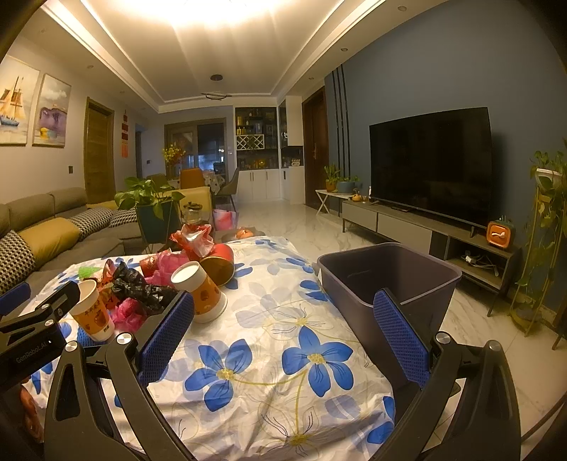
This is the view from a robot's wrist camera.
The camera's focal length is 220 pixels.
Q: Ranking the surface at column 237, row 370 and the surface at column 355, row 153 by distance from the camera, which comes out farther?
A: The surface at column 355, row 153.
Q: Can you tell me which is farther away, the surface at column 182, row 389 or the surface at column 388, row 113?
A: The surface at column 388, row 113.
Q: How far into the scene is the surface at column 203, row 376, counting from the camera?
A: About 0.217 m.
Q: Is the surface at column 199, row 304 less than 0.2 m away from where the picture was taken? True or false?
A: False.
